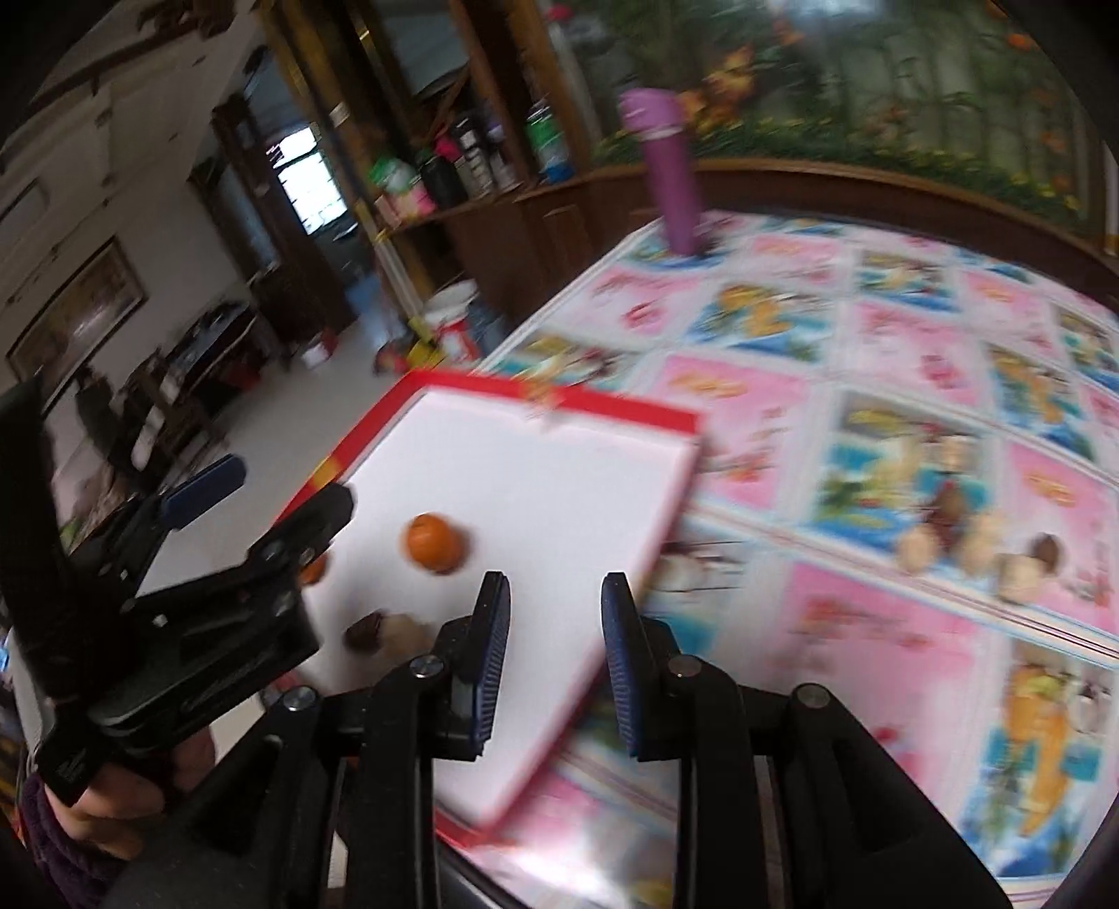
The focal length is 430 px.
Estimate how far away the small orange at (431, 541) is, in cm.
23.5
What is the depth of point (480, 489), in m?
0.282
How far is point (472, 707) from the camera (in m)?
0.075
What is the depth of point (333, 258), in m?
3.384
